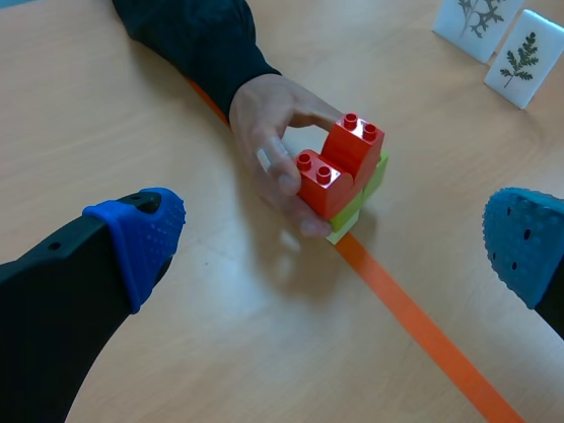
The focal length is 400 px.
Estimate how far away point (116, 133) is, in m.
0.371
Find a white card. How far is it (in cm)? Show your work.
Location: (537, 42)
Endpoints: (504, 96), (549, 21)
Apparent size = √((549 - 504)² + (96 - 21)²) = 87 px
True size ≈ 8.6 cm
Depth = focal length · true size / apparent size = 400 · 8.6 / 87 = 39.5 cm
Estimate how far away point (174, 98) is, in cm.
40.2
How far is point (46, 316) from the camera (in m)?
0.068
